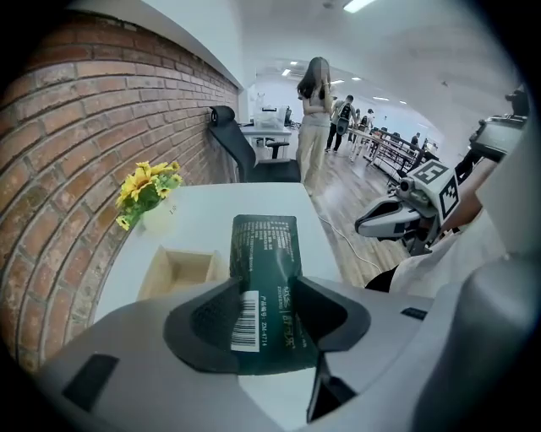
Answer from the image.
Question: Of the wooden holder @ (178, 268) and pixel (313, 210), which is a longer way from the camera?
Answer: Pixel (313, 210)

Question: What's the z-distance of the dark green tissue pack @ (265, 253) from the camera? Round it. Say it as you would aloud.
Answer: Ten centimetres

Question: Looking at this photo, is pixel (354, 158) or pixel (259, 241) farther from where the picture was taken?
Answer: Pixel (354, 158)

Question: Where along the depth axis is pixel (362, 206), counting from the camera? Round it. Say it as you would aloud.
Answer: One hundred sixty centimetres

